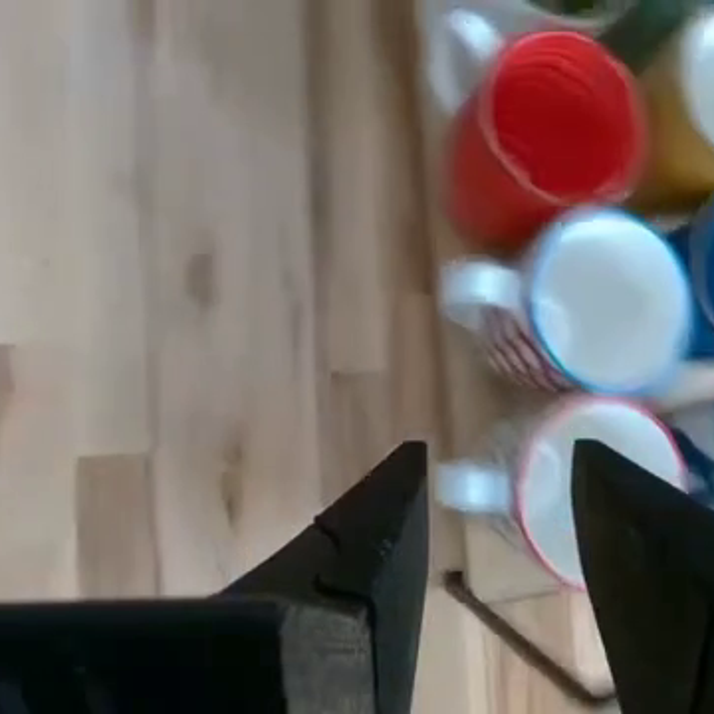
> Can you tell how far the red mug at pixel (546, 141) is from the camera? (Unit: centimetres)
Approx. 31.9 cm
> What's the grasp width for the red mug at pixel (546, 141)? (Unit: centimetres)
Approx. 9.9 cm
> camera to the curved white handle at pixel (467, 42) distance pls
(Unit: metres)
Approx. 0.300 m
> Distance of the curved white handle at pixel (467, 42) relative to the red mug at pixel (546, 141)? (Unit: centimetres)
Approx. 6.0 cm
